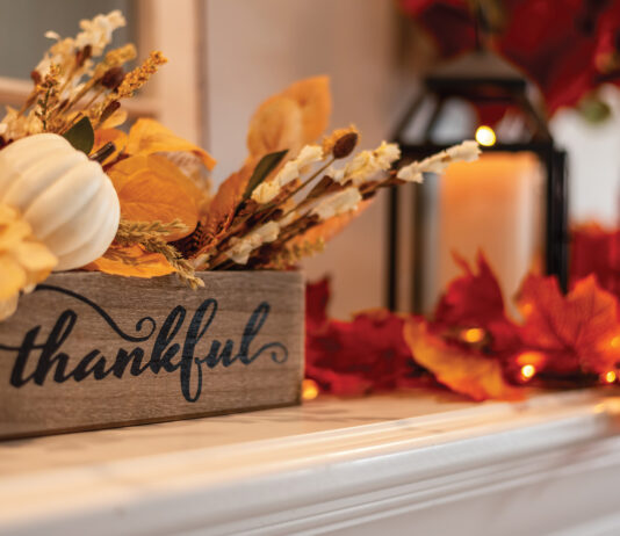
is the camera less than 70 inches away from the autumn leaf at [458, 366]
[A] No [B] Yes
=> B
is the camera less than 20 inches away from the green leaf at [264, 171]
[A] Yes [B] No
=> B
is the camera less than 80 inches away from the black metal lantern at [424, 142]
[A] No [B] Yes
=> B
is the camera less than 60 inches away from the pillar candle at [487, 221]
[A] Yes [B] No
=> A
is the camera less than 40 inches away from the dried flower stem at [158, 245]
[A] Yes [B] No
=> A
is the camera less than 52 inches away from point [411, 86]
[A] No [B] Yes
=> B
